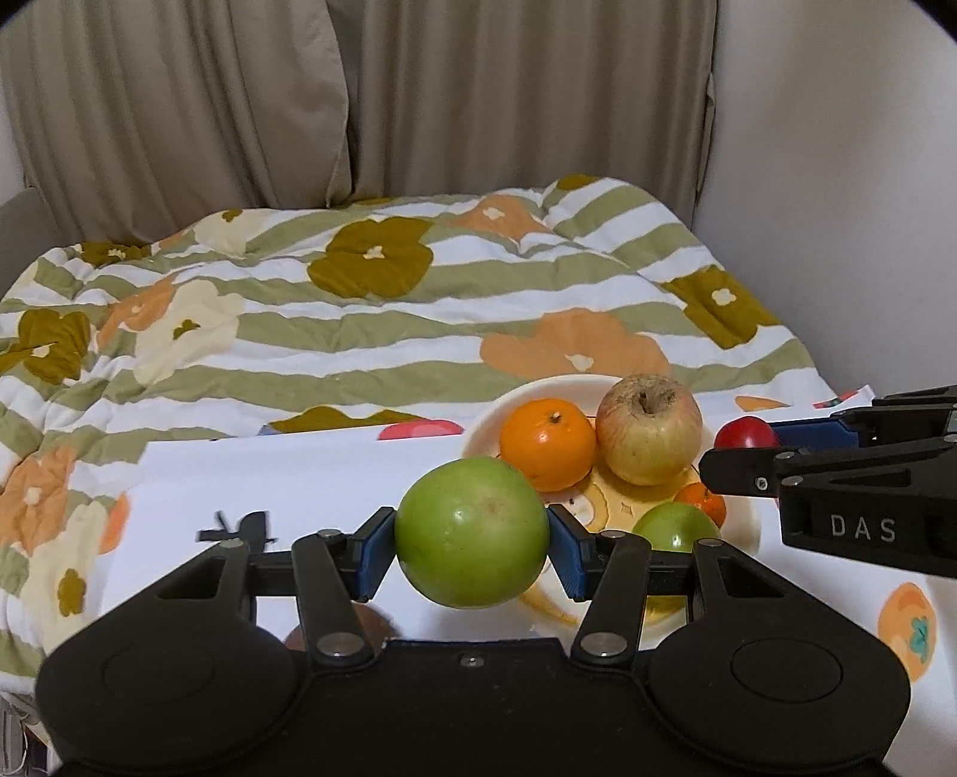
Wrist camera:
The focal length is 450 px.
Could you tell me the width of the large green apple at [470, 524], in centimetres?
Probably around 4.6 cm.

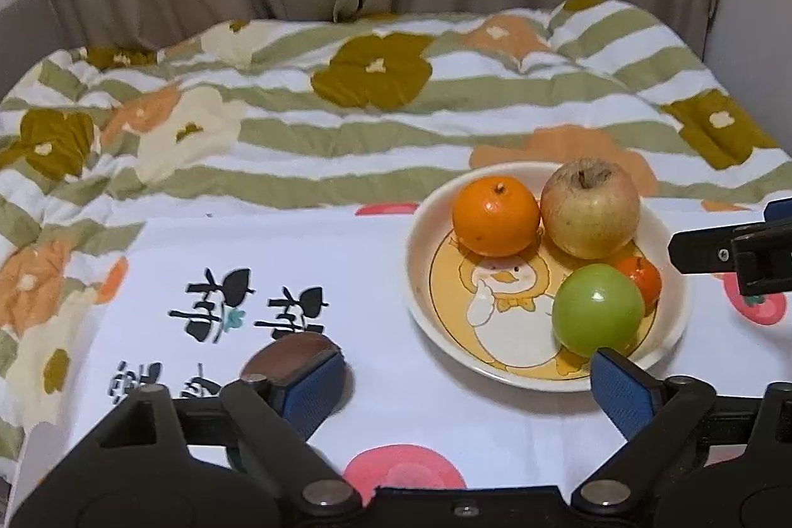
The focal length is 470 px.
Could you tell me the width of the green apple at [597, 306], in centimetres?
Probably around 5.3 cm.

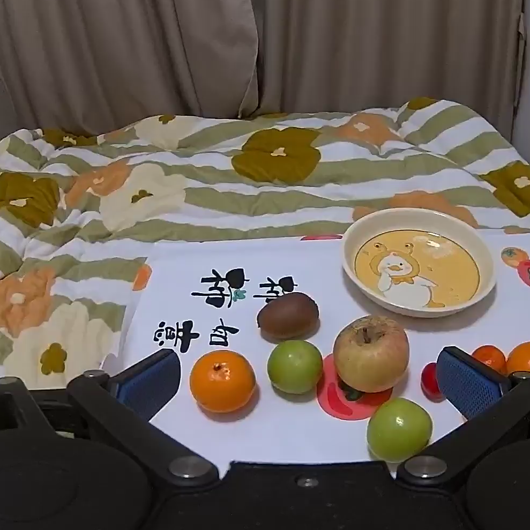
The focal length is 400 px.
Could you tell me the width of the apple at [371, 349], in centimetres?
Probably around 6.8 cm.

